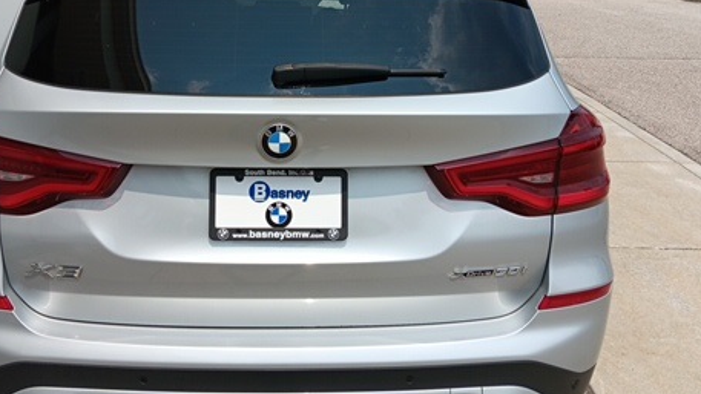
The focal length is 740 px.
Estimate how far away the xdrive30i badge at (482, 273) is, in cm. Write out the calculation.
Opposite edges: (449, 274), (525, 270)
Actual size ≈ 17.5 cm
Apparent size = √((525 - 449)² + (274 - 270)²) = 76 px
Depth = focal length · actual size / apparent size = 740 · 17.5 / 76 = 170.4 cm
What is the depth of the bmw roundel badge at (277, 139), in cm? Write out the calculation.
Opposite edges: (260, 141), (298, 141)
Actual size ≈ 8.2 cm
Apparent size = 298 - 260 = 38 px
Depth = focal length · actual size / apparent size = 740 · 8.2 / 38 = 159.7 cm
